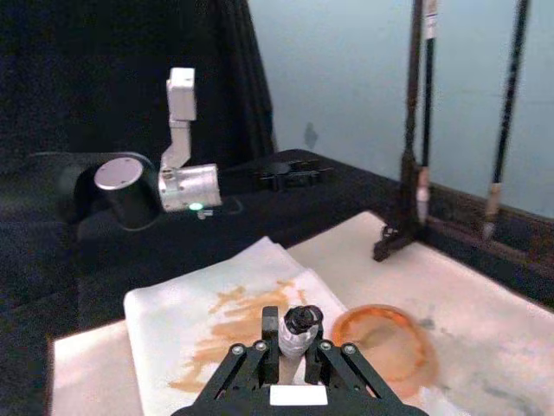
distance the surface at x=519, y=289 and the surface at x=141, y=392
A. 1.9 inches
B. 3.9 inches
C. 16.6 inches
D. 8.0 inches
C.

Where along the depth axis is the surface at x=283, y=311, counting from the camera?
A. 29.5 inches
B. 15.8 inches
B.

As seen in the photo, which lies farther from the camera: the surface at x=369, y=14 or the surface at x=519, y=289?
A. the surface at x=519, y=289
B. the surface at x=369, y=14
B.

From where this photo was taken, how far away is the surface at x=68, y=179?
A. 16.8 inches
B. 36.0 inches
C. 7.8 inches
A.

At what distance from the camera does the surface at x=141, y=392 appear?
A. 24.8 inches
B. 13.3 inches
B.

